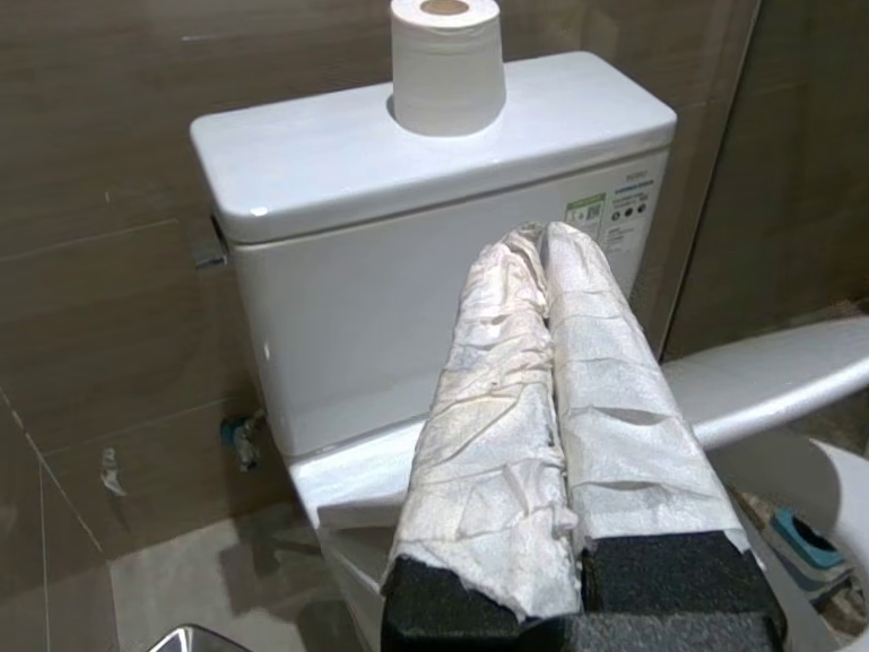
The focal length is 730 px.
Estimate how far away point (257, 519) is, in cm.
117.2
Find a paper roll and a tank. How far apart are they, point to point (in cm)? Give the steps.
Paper roll: at (448, 100), depth ≈ 61.8 cm
Tank: at (362, 207), depth ≈ 57.6 cm
Gap in the image plane ≈ 11.7 cm
Depth gap = 61.8 − 57.6 = 4.2 cm
Distance = √(gap in the image plane² + depth gap²) = √(11.7² + 4.2²) = 12.4 cm
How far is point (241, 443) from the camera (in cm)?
101.9
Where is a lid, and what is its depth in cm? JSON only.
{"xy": [316, 167], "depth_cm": 58.6}
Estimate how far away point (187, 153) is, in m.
0.747
